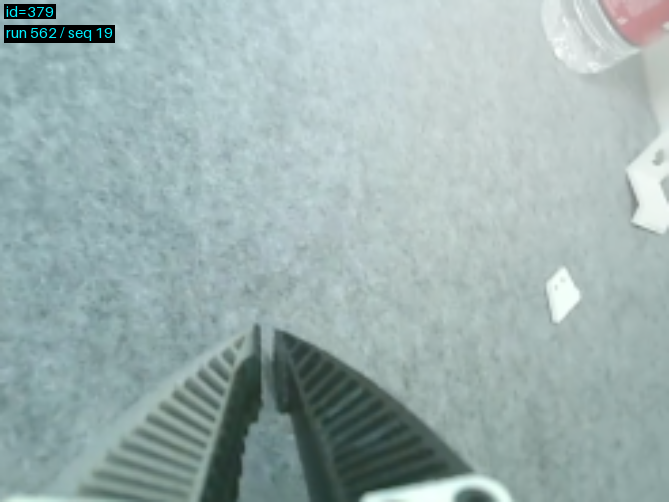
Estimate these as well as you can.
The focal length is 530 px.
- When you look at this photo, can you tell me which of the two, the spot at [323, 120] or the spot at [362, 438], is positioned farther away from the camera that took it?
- the spot at [323, 120]
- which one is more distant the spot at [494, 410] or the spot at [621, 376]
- the spot at [621, 376]
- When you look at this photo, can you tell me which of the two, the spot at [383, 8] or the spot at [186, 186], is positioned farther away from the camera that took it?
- the spot at [383, 8]
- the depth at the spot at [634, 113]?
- about 34.2 centimeters
